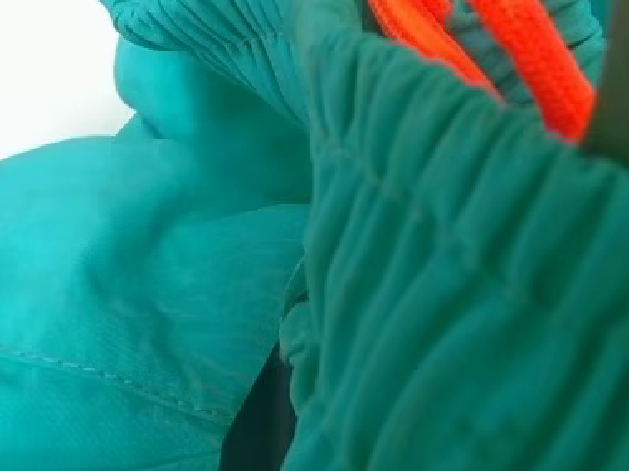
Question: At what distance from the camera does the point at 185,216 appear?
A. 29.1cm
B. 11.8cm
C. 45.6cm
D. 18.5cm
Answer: B

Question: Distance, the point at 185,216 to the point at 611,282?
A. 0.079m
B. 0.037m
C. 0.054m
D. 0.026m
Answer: A

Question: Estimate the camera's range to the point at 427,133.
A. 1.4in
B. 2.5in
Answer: B

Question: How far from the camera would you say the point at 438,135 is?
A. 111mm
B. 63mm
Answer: B

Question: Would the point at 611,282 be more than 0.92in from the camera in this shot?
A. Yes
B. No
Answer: A

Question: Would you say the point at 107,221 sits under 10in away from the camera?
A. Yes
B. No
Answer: A

